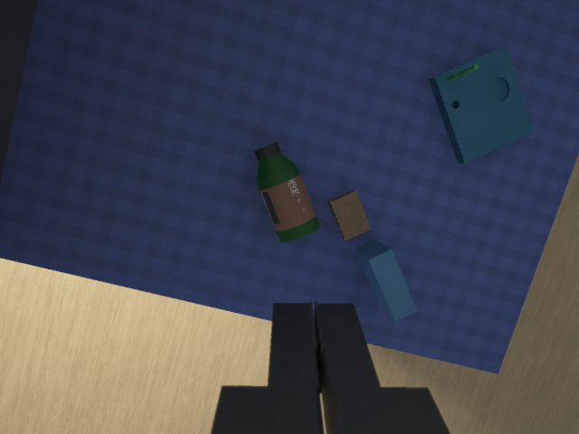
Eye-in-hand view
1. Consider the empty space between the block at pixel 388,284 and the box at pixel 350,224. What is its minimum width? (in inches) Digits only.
0.8
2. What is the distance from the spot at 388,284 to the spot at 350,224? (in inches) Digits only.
3.5
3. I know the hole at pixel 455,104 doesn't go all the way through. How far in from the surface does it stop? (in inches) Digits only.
0.4
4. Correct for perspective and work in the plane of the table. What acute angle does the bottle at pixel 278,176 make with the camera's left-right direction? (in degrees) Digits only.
69
